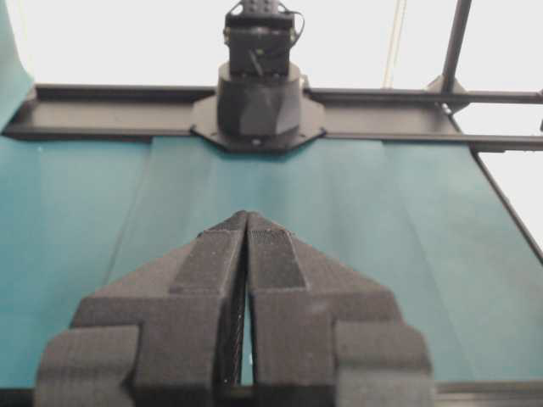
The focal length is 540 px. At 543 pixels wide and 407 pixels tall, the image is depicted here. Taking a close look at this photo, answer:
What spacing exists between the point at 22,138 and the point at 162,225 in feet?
1.042

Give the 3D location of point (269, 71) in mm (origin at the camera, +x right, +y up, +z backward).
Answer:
(10, 172, -721)

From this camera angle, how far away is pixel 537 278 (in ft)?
1.721

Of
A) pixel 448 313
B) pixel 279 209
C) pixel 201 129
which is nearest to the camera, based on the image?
pixel 448 313

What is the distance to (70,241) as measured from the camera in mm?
562

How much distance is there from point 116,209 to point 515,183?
0.504 meters

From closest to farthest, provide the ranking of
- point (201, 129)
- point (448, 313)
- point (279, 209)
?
point (448, 313), point (279, 209), point (201, 129)

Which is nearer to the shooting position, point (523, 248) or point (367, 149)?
point (523, 248)

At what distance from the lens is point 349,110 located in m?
0.881

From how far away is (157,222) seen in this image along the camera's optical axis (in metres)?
0.594

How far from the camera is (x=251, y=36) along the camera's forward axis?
679mm

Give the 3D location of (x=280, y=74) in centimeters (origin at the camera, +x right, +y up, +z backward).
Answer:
(2.5, 16.9, -72.6)

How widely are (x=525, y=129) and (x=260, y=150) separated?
17.25 inches

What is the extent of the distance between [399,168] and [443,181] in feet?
0.197

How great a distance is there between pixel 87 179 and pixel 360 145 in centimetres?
37.5

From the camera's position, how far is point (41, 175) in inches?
26.83

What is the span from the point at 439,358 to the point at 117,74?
0.929m

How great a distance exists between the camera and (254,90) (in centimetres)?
72.4

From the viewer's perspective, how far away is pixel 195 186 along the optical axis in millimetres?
661

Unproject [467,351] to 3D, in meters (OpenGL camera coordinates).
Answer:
(0.170, -0.125, -0.445)

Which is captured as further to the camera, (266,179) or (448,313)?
(266,179)

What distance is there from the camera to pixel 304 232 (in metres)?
0.583

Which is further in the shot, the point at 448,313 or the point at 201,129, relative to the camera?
the point at 201,129
